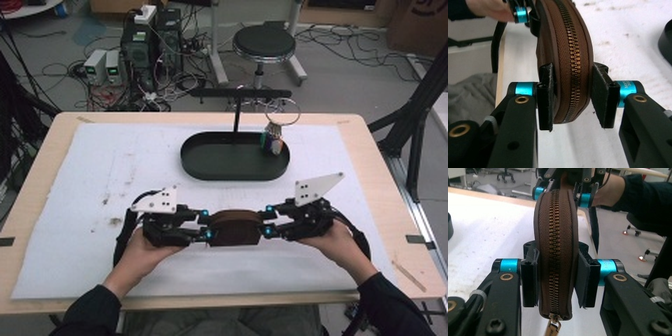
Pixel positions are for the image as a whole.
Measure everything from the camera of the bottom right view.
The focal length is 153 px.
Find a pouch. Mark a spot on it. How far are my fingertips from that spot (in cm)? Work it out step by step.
Where the fingertips would meet: at (554, 262), depth: about 11.4 cm
Pouch: at (555, 238), depth: about 8.8 cm
Forward = object depth - fingertip depth = 8.8 - 11.4 = -2.6 cm
Right of the fingertips: about -0.1 cm
Down from the fingertips: about -1.5 cm
Total distance = sqrt(forward^2 + right^2 + down^2) = sqrt((-2.6)^2 + (-0.1)^2 + (-1.5)^2) = 3.0 cm
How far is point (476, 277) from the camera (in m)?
0.223
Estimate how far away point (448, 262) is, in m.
0.240
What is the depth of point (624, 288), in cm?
6.2
